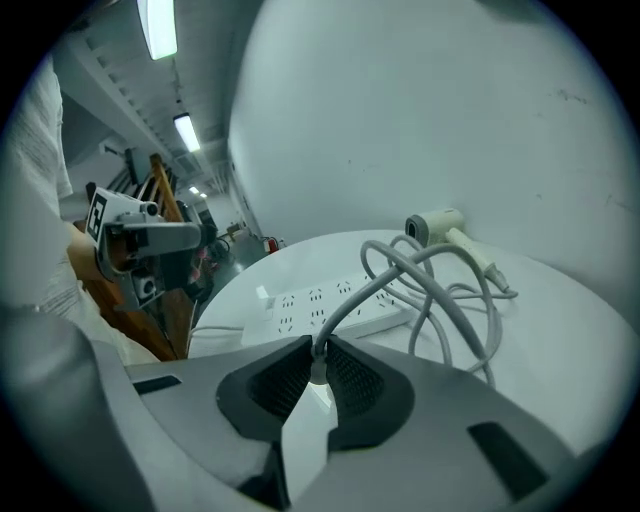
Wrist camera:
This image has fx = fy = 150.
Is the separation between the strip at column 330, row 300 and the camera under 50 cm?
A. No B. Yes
B
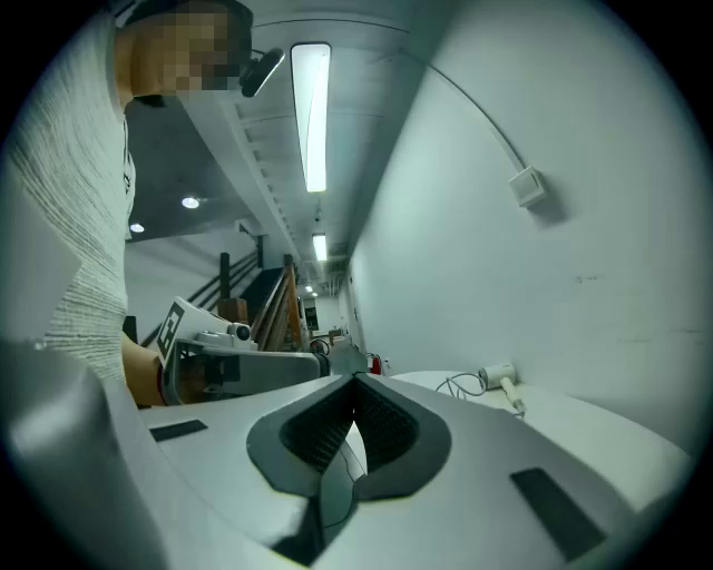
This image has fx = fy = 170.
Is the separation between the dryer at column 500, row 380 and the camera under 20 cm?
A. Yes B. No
B
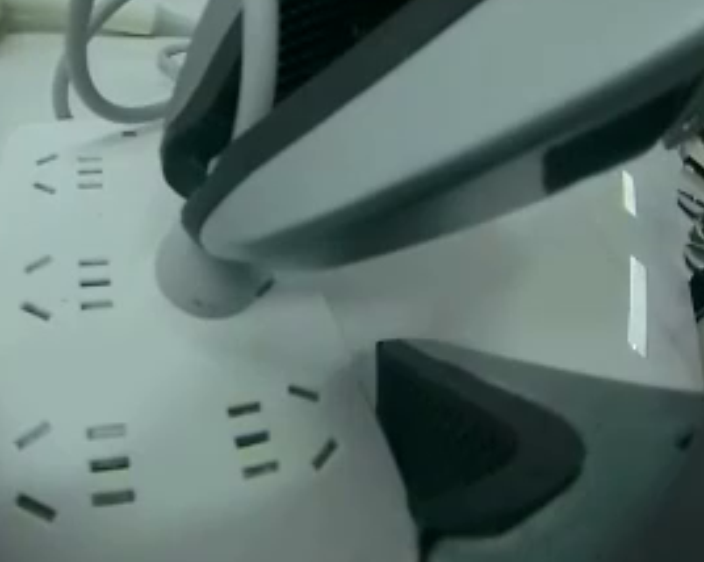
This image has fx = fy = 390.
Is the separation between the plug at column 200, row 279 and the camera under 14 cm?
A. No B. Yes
B
